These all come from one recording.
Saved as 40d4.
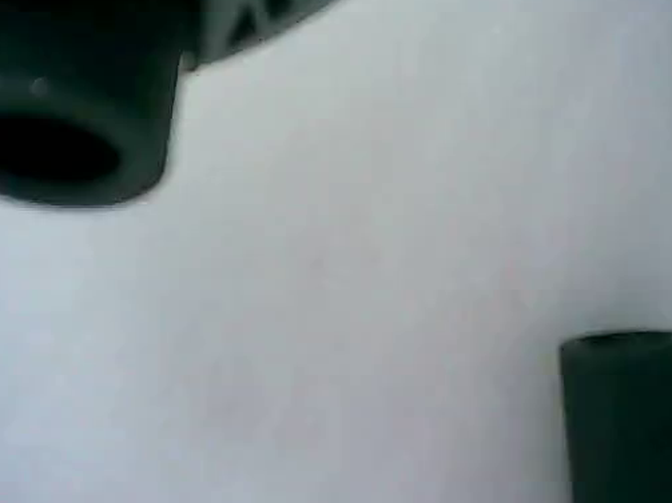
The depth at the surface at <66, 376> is 19.2 cm.
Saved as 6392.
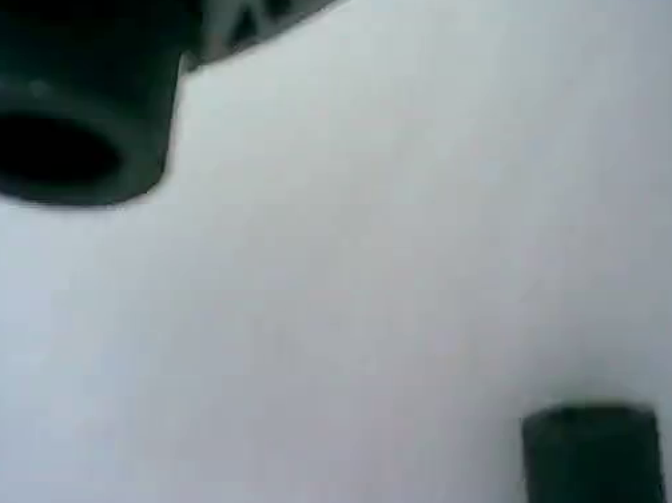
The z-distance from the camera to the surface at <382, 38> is 21.8 cm.
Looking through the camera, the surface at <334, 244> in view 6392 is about 21.1 cm away.
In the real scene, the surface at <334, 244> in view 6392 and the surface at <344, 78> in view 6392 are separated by 6.0 cm, point to point.
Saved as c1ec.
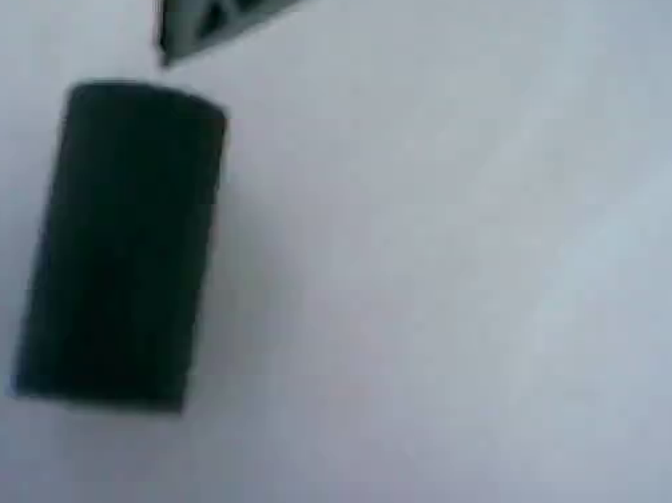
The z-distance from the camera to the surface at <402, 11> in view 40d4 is 22.1 cm.
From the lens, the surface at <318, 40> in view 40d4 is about 21.5 cm away.
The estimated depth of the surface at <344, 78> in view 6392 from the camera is 21.5 cm.
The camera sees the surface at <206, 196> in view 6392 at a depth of 20.6 cm.
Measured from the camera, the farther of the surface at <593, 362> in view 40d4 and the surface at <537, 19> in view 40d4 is the surface at <537, 19> in view 40d4.
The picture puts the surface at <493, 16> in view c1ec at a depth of 17.8 cm.
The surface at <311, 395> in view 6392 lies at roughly 20.6 cm from the camera.
